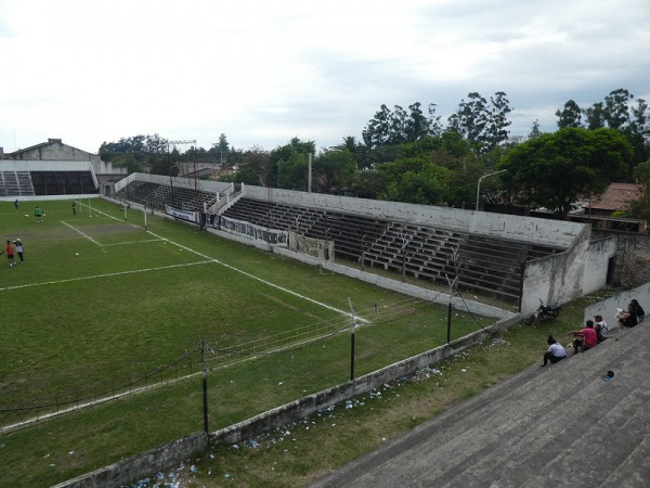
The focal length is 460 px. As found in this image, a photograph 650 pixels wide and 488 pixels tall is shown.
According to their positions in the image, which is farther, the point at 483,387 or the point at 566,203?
the point at 566,203

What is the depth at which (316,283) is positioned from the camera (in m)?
21.6

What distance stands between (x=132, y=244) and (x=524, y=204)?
26.4 metres

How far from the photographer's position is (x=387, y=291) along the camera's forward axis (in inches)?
807

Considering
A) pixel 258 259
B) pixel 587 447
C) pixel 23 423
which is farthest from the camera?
pixel 258 259

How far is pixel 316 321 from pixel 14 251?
1950 centimetres

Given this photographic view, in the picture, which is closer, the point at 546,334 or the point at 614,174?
the point at 546,334

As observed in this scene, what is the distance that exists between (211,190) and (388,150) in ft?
116

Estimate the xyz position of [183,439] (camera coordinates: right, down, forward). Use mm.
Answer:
(-2618, 3621, 8508)

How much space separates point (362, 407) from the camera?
35.2 ft

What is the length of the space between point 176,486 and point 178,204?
4253 centimetres

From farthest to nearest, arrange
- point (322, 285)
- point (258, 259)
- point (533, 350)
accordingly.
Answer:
point (258, 259), point (322, 285), point (533, 350)

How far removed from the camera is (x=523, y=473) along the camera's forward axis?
270 inches

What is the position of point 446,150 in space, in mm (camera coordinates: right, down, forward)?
(14116, -10854, 53219)

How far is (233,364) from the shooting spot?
1278cm

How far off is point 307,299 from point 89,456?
1110cm

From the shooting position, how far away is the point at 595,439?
7398 millimetres

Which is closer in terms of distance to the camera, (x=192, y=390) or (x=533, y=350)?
(x=192, y=390)

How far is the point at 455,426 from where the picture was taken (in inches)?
351

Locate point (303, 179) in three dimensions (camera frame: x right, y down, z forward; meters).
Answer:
(-2.40, -7.31, 52.12)

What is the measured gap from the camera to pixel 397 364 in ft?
39.5

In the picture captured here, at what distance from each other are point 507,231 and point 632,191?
83.6 ft

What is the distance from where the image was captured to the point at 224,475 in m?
8.20
